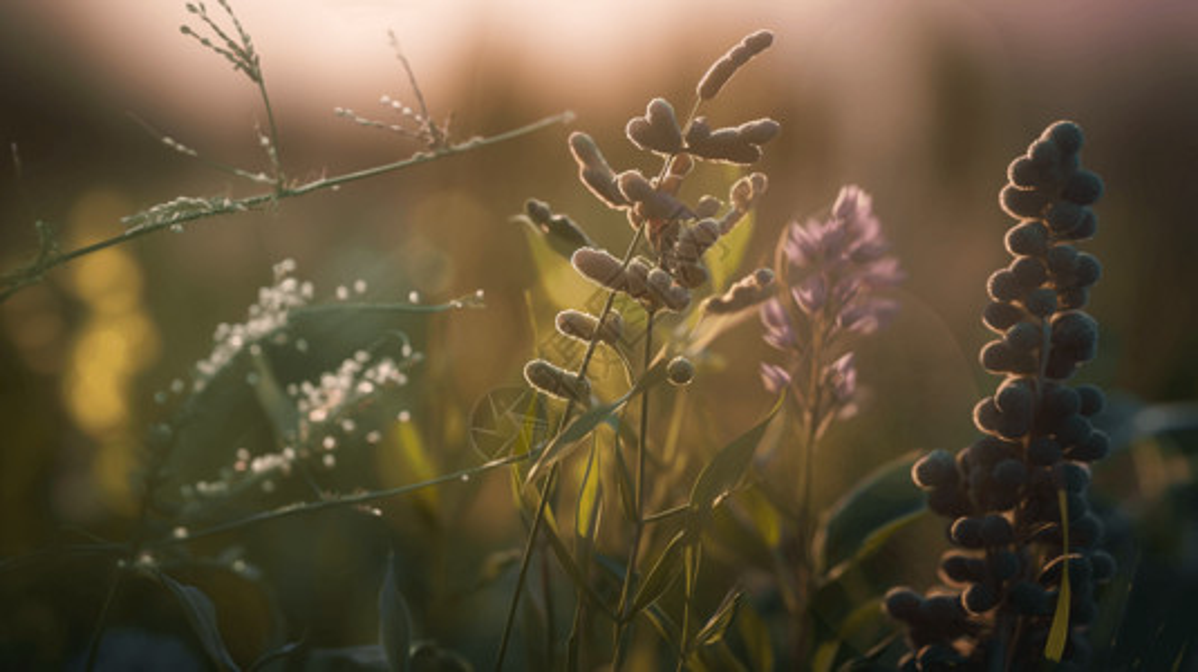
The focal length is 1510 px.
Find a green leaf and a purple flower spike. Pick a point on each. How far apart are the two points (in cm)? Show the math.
Green leaf: at (1062, 596), depth ≈ 27.4 cm
Purple flower spike: at (829, 301), depth ≈ 34.3 cm
Offset across the image ≈ 6.4 cm
Depth offset = 34.3 − 27.4 = 6.9 cm
Straight-line distance = √(offset across the image² + depth offset²) = √(6.4² + 6.9²) = 9.4 cm
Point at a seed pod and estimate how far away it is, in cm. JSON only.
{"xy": [733, 63], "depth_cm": 26.6}
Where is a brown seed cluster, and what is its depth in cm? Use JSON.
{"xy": [659, 216], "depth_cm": 27.0}
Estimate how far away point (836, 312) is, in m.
0.342
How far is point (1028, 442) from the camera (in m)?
0.309
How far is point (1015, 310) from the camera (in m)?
0.314
